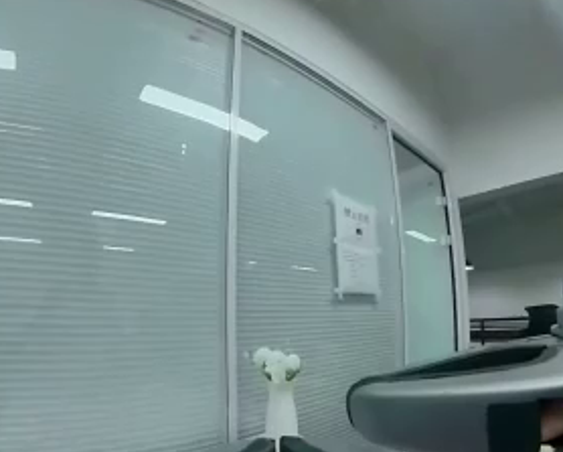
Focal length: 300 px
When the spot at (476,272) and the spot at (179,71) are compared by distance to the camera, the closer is the spot at (179,71).
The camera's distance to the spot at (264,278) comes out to one hundred six centimetres.
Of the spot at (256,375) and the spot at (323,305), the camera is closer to the spot at (256,375).
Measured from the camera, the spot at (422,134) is two hundred twenty-seven centimetres away.
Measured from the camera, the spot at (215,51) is one hundred nineteen centimetres away.
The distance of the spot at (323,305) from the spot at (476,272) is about four hundred eighty-nine centimetres.
